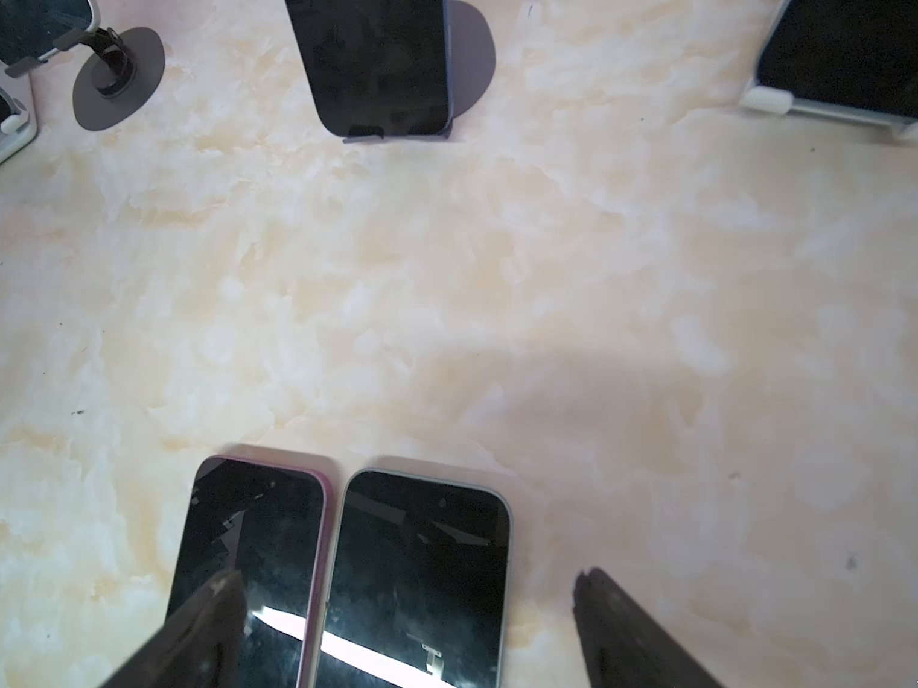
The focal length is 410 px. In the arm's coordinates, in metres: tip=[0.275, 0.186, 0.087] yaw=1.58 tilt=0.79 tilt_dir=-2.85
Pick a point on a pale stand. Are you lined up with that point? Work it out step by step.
Pale stand: at (764, 99)
Spot straight below the gripper: (449, 551)
Gap right in the image ≈ 0.130 m
Gap up in the image ≈ 0.158 m
Image right, in the arm's axes = (cos(yaw), sin(yaw)) = (cos(1.58), sin(1.58)) = (-0.009, 1.000)
Image up, in the arm's axes = (-sin(yaw), cos(yaw)) = (-1.000, -0.009)
Move = gap right · image right + gap up · image up = 0.130 · (-0.009, 1.000) + 0.158 · (-1.000, -0.009) = (-0.159, 0.129) m
New position = tip + move = (0.275, 0.186) + (-0.159, 0.129) = (0.116, 0.315) m
Distance to move = √((-0.159)² + 0.129²) = 0.205 m
Lined up (within 0.02 m)? 0.205 ≥ 0.02, so no
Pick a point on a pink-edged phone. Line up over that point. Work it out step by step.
Pink-edged phone: at (257, 552)
Spot straight below the gripper: (449, 551)
Gap right in the image ≈ -0.086 m
Gap up in the image ≈ -0.003 m
Image right, in the arm's axes = (cos(yaw), sin(yaw)) = (cos(1.58), sin(1.58)) = (-0.009, 1.000)
Image up, in the arm's axes = (-sin(yaw), cos(yaw)) = (-1.000, -0.009)
Move = gap right · image right + gap up · image up = -0.086 · (-0.009, 1.000) + (-0.003) · (-1.000, -0.009) = (0.004, -0.086) m
New position = tip + move = (0.275, 0.186) + (0.004, -0.086) = (0.279, 0.100) m
Distance to move = √(0.004² + (-0.086)²) = 0.086 m
Lined up to begin with (within 0.02 m)? 0.086 ≥ 0.02, so no
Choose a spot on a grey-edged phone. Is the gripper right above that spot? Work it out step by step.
Grey-edged phone: at (423, 565)
Spot straight below the gripper: (449, 551)
Gap right in the image ≈ -0.011 m
Gap up in the image ≈ -0.005 m
Image right, in the arm's axes = (cos(yaw), sin(yaw)) = (cos(1.58), sin(1.58)) = (-0.009, 1.000)
Image up, in the arm's axes = (-sin(yaw), cos(yaw)) = (-1.000, -0.009)
Move = gap right · image right + gap up · image up = -0.011 · (-0.009, 1.000) + (-0.005) · (-1.000, -0.009) = (0.005, -0.011) m
New position = tip + move = (0.275, 0.186) + (0.005, -0.011) = (0.280, 0.175) m
Distance to move = √(0.005² + (-0.011)²) = 0.012 m
Lined up (within 0.02 m)? 0.012 < 0.02, so yes
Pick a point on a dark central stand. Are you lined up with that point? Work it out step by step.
Dark central stand: at (475, 51)
Spot straight below the gripper: (449, 551)
Gap right in the image ≈ 0.022 m
Gap up in the image ≈ 0.239 m
Image right, in the arm's axes = (cos(yaw), sin(yaw)) = (cos(1.58), sin(1.58)) = (-0.009, 1.000)
Image up, in the arm's axes = (-sin(yaw), cos(yaw)) = (-1.000, -0.009)
Move = gap right · image right + gap up · image up = 0.022 · (-0.009, 1.000) + 0.239 · (-1.000, -0.009) = (-0.239, 0.020) m
New position = tip + move = (0.275, 0.186) + (-0.239, 0.020) = (0.036, 0.206) m
Distance to move = √((-0.239)² + 0.020²) = 0.240 m
Lined up (within 0.02 m)? 0.240 ≥ 0.02, so no
